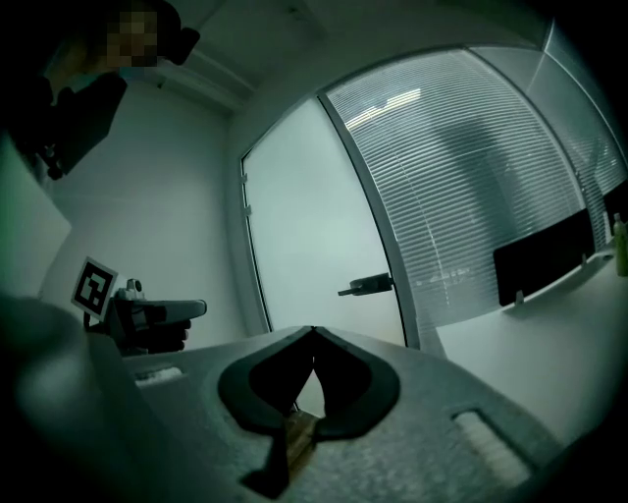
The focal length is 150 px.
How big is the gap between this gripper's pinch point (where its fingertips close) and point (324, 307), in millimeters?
702

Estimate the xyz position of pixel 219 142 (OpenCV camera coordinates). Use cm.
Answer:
(-114.4, -129.8, 133.8)

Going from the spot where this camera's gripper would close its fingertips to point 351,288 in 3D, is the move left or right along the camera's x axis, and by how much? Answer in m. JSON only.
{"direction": "right", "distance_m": 0.165}

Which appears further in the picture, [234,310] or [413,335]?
[234,310]

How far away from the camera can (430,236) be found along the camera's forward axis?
1.686 ft

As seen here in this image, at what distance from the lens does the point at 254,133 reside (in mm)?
1111

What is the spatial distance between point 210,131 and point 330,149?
1684 millimetres

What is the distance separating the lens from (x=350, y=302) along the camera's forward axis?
689 millimetres

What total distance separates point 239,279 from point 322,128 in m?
1.263

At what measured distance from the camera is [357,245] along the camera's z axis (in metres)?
0.675

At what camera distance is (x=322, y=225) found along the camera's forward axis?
0.772 meters

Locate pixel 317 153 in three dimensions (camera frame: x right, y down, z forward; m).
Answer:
(0.014, -0.586, 0.787)

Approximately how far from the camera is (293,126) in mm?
891

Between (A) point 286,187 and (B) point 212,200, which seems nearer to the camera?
(A) point 286,187

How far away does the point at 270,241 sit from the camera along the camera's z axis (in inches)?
38.38

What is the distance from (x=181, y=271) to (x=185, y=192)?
0.687 m

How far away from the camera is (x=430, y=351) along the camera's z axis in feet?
1.564

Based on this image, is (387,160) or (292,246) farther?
(292,246)

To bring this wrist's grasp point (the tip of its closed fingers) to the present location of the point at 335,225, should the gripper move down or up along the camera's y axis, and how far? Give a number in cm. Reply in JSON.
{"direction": "up", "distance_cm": 18.5}

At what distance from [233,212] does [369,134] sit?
1206 millimetres

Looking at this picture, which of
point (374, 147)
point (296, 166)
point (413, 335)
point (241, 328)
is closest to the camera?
point (413, 335)

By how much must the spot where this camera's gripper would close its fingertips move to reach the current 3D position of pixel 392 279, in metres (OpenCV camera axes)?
(0.307, 0.056, 0.424)

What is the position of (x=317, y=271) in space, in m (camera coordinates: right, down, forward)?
(0.013, 0.109, 0.786)

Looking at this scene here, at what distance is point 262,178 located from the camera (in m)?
1.039

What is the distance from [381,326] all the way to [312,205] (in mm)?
716

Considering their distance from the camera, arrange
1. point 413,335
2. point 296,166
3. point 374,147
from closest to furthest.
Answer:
point 413,335 → point 374,147 → point 296,166

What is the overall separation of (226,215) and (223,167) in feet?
1.995
